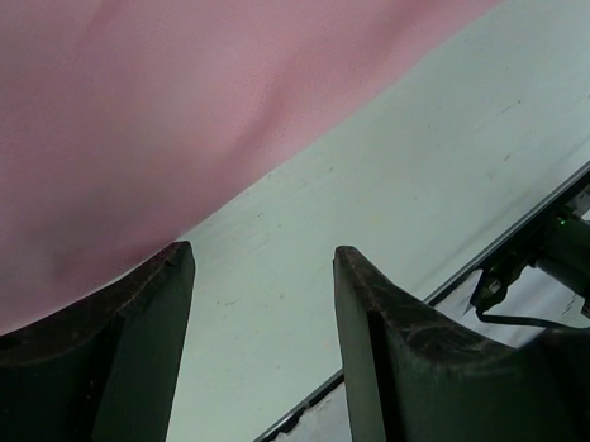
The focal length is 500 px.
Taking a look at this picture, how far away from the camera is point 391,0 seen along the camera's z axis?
172 millimetres

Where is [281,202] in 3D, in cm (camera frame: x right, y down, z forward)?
(-0.6, -0.8, 20.3)

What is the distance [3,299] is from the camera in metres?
0.142

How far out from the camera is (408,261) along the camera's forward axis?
1.080 ft

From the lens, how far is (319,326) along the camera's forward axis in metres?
0.298

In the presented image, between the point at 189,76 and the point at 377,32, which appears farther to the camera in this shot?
the point at 377,32

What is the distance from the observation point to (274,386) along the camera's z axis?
1.002 ft

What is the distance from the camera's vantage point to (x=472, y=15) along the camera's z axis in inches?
8.30

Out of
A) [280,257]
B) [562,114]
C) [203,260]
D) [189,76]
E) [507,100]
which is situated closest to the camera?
[189,76]

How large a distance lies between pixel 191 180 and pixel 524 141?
266 mm

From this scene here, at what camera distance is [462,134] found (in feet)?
0.904

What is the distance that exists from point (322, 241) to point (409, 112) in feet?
0.239

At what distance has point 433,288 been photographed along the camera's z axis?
0.396m

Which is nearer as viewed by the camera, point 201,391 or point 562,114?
point 201,391

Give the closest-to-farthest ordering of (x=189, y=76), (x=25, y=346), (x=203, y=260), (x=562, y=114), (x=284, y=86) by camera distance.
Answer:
(x=25, y=346) → (x=189, y=76) → (x=284, y=86) → (x=203, y=260) → (x=562, y=114)

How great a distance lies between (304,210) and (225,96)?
79 mm

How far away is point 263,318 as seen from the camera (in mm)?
249

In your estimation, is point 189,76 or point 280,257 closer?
point 189,76

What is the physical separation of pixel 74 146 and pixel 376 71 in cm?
11.4

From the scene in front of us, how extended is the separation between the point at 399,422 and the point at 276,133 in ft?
0.394

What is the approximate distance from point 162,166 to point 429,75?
13.2cm

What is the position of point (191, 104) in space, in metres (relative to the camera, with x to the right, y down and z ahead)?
(-0.030, -0.034, 0.144)

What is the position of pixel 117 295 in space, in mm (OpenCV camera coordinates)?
(-36, 15, 101)
